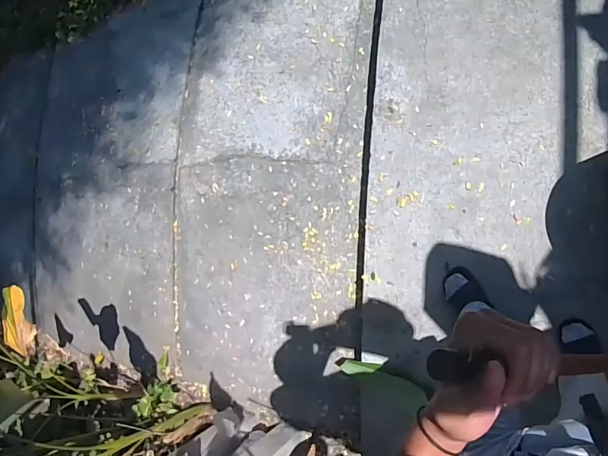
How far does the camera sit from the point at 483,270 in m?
1.350

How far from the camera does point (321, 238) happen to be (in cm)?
176.9

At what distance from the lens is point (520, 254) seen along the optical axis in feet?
4.252

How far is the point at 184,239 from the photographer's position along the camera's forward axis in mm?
2124

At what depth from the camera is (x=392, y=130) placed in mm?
1490

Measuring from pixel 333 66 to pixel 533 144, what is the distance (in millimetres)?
850

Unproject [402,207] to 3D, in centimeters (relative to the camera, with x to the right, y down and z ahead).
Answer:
(31.5, -6.6, 147.4)

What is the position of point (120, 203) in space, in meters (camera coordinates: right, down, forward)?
(-0.987, -0.145, 2.335)

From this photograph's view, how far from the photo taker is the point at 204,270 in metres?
2.077

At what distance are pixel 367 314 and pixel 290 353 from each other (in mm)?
508

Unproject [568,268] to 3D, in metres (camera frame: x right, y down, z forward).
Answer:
(0.778, 0.113, 1.218)

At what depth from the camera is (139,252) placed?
2.248 metres

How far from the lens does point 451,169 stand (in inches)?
55.42

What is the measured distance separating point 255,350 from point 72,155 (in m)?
1.583

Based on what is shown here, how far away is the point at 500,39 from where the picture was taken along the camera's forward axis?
1.330m

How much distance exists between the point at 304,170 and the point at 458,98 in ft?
2.197

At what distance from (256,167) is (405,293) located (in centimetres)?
84.3

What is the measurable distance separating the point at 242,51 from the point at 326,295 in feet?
3.702
